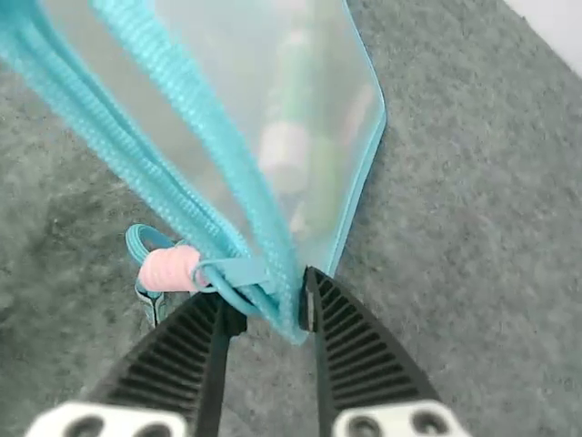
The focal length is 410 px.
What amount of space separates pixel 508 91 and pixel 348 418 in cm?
31.6

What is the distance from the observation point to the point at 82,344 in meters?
0.208

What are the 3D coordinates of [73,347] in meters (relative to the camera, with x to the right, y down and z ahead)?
(-0.114, 0.065, 0.207)

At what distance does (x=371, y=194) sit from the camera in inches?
10.53

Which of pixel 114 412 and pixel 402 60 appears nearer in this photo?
pixel 114 412

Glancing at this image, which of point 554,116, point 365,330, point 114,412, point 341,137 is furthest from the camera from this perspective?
point 554,116

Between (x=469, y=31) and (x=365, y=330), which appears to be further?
(x=469, y=31)

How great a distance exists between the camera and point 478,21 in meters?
0.329

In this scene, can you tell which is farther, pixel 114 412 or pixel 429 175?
pixel 429 175

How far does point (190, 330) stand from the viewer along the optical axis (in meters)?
0.103

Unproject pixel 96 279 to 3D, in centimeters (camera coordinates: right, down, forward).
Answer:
(-10.7, 3.2, 21.7)

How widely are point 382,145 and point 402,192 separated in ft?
0.115

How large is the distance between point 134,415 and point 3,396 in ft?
0.567

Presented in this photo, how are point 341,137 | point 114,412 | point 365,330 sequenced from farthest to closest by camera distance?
point 341,137
point 365,330
point 114,412

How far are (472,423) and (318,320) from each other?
0.188 meters

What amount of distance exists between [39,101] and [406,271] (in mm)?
239

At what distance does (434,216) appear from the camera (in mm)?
274

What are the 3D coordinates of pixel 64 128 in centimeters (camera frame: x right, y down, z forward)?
(-13.3, -5.1, 23.3)

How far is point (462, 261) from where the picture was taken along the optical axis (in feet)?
0.886

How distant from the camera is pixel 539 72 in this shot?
0.330 meters

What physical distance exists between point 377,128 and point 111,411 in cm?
23.6

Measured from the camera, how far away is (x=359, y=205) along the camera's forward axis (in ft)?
0.866

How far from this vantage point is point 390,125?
0.934ft
